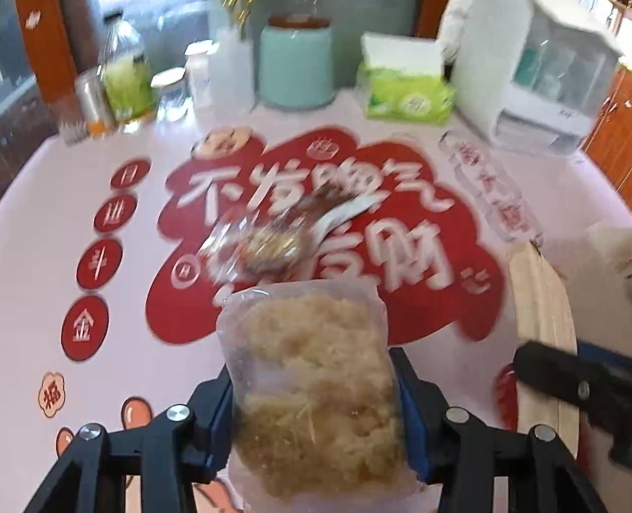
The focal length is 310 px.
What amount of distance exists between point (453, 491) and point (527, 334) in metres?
0.093

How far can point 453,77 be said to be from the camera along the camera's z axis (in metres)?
0.422

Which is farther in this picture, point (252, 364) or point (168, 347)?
point (168, 347)

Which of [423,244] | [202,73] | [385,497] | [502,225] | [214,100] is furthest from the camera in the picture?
[214,100]

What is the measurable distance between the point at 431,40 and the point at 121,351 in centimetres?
60.8

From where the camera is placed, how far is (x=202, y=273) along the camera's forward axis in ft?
0.798

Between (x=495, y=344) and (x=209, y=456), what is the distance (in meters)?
0.233

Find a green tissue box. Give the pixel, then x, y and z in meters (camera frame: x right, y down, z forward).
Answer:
[409,94], at (0.129, -0.227, 0.377)

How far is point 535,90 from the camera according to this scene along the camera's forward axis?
30.6 cm

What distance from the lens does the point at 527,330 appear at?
0.369 feet

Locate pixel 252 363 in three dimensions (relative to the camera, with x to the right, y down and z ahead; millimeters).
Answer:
(-19, 33, 90)

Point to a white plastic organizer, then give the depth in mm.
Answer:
(532, 72), 291 mm

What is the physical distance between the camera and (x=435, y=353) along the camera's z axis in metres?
0.211

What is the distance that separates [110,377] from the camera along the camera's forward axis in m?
0.183

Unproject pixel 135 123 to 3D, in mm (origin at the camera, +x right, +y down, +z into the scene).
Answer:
(-274, -210, 387)

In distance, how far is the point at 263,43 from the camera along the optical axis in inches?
13.50

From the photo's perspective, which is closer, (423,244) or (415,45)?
(423,244)

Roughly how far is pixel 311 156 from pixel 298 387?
0.979ft

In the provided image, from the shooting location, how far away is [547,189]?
0.357m

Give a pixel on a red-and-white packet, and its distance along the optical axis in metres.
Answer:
(341, 205), 0.280 metres

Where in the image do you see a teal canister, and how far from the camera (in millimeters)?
(298, 64), 355 millimeters
